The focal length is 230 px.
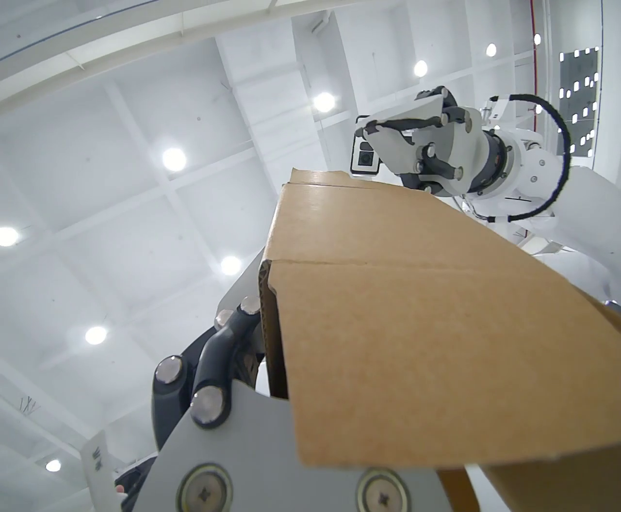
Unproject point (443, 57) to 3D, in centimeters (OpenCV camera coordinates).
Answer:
(265.8, -360.5, 397.2)

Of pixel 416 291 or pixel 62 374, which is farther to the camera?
pixel 62 374

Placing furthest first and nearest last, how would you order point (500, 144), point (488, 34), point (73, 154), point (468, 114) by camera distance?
point (488, 34) > point (73, 154) > point (500, 144) > point (468, 114)

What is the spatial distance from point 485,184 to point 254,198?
4.032 m

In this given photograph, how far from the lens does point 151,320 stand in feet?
13.493

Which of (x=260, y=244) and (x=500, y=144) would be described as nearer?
(x=500, y=144)

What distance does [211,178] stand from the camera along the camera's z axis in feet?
12.257

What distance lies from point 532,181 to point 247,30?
439.1 cm

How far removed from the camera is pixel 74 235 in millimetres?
3342

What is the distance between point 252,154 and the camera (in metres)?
3.803

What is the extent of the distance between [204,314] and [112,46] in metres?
4.171

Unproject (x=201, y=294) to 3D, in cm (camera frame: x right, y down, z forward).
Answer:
(-181.1, 78.7, 424.3)

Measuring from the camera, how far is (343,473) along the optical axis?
4.4cm

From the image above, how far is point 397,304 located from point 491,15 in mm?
7165

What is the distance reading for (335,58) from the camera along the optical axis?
3.695 metres

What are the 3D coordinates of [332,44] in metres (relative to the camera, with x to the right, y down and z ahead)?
(0.526, -3.415, 3.640)

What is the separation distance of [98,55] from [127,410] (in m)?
6.048

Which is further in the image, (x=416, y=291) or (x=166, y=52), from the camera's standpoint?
(x=166, y=52)

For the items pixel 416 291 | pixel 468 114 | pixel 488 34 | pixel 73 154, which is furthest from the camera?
pixel 488 34

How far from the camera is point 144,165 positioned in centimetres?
332.1

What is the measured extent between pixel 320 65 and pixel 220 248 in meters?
3.652

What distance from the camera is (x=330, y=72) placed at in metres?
3.895

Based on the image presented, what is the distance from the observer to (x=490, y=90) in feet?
14.519
